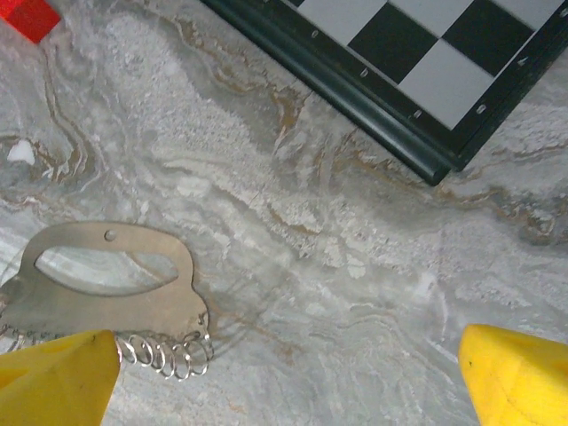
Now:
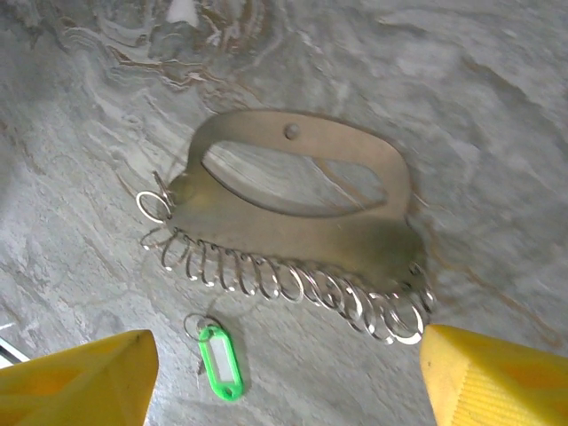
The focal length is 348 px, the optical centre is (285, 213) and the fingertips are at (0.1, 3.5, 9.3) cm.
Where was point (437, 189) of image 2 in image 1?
[209, 264]
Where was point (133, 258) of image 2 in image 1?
out of view
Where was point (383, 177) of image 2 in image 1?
[175, 261]
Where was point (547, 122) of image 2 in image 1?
[260, 219]
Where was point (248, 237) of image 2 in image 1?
[76, 320]
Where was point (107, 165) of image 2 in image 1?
out of view
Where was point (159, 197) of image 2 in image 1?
out of view
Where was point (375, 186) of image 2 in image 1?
[170, 267]
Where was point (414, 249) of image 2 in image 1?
[199, 307]
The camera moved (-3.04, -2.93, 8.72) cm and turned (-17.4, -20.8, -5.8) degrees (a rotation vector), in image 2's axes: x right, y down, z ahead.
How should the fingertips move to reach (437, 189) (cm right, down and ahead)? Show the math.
Match in image 1: (209, 264)
Lens distortion: small
Corrected for the turn = (209, 264) rotated by (17.4, 20.8, 5.8) degrees = (338, 155)
Disparity in x = 338 - 437 = -99 px
Pixels from centre = 338 - 285 = 53 px
Depth = (focal length · move right - pixels from centre · move ahead) / disparity = (348 · (-3.04) - 53 · 8.72) / (-99) = (-1057.92 - 462.16) / (-99) = -1520.08 / (-99) = 15.4 cm
Right of the camera = (x - centre x) · depth / focal length = (437 - 285) · 15.4 / 348 = 6.7 cm
Down from the camera = (y - centre y) · depth / focal length = (189 - 213) · 15.4 / 348 = -1.1 cm
Offset = (right, down, depth) - fingertips = (6.7, -1.1, 15.4) - (0.1, 3.5, 9.3) = (6.6, -4.6, 6.1) cm
Would closing now pinch that exact spot? no
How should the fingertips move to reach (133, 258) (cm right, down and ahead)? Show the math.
Match in image 1: out of view, so can't triangulate
Depth ≈ 23.2 cm
Right of the camera = (x - centre x) · depth / focal length = (133 - 285) · 23.2 / 348 = -10.1 cm
Down from the camera = (y - centre y) · depth / focal length = (258 - 213) · 23.2 / 348 = 3.0 cm
Offset = (right, down, depth) - fingertips = (-10.1, 3.0, 23.2) - (0.1, 3.5, 9.3) = (-10.2, -0.5, 13.9) cm
Would closing now pinch that exact spot? no
